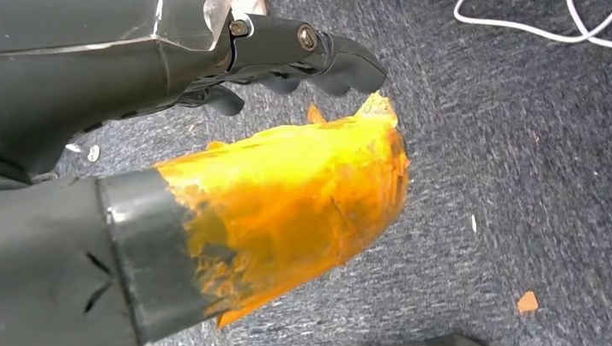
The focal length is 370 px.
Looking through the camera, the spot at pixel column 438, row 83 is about 0.640 m away.
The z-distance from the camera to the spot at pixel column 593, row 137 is 0.524 m.
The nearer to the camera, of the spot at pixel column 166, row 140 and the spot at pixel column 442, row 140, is the spot at pixel column 442, row 140.
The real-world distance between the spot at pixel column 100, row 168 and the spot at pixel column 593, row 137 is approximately 1.049 m.
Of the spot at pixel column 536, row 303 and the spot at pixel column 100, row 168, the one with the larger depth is the spot at pixel column 100, row 168.
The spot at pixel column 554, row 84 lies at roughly 0.562 m from the camera.
